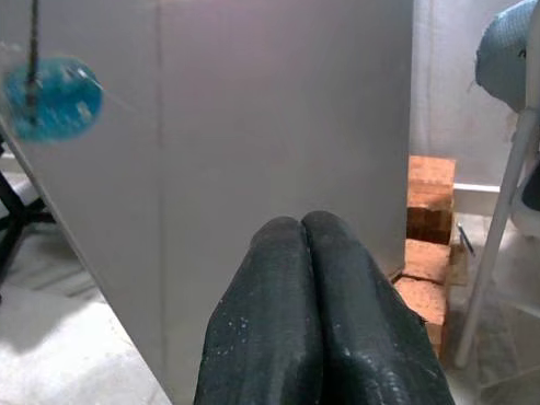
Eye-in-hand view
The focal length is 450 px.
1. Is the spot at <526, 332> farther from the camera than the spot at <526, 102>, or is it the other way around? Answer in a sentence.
Of the spot at <526, 332> and the spot at <526, 102>, the camera is farther from the spot at <526, 332>.
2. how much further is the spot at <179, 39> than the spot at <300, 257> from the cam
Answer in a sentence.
The extra depth of the spot at <179, 39> over the spot at <300, 257> is 0.293 m.
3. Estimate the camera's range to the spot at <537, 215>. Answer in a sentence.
Measured from the camera, the spot at <537, 215> is 0.613 m away.
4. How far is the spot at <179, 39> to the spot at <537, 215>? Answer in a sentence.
From the spot at <179, 39> to the spot at <537, 215> it is 0.531 m.
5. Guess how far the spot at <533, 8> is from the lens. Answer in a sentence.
Seen from the camera, the spot at <533, 8> lies at a depth of 0.481 m.
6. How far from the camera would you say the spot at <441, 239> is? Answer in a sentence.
The camera is separated from the spot at <441, 239> by 0.954 m.
